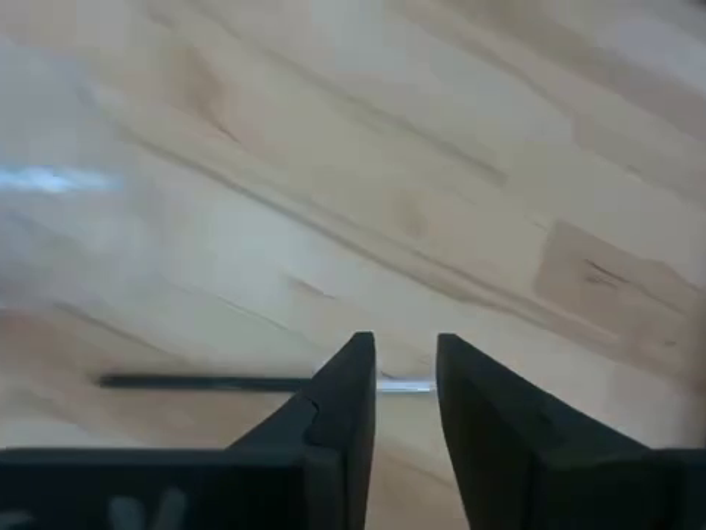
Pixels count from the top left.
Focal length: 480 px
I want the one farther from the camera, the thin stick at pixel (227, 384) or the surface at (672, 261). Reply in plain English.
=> The farther one is the surface at (672, 261).
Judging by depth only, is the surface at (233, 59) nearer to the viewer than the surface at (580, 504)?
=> no
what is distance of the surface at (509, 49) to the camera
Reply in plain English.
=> It's 25.5cm away.
